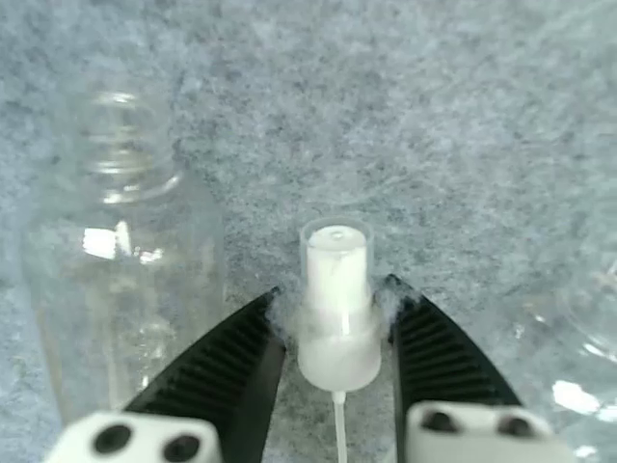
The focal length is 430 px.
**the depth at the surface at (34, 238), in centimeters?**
Roughly 12.4 centimeters from the viewpoint.

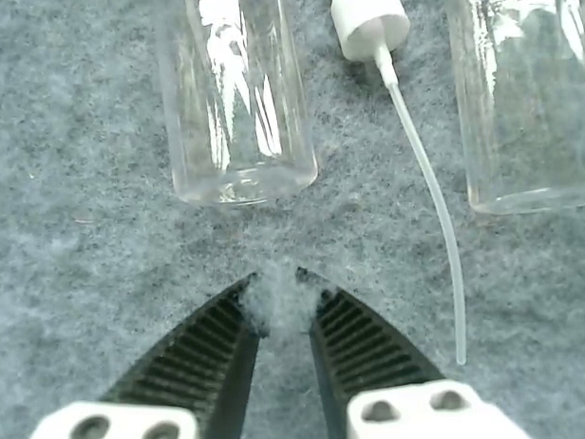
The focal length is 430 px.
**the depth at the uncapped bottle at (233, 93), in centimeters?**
Roughly 12.3 centimeters from the viewpoint.

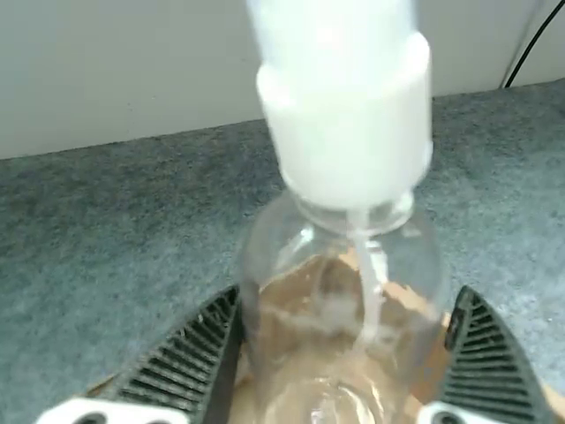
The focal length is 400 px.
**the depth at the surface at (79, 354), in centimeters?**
Roughly 15.3 centimeters from the viewpoint.

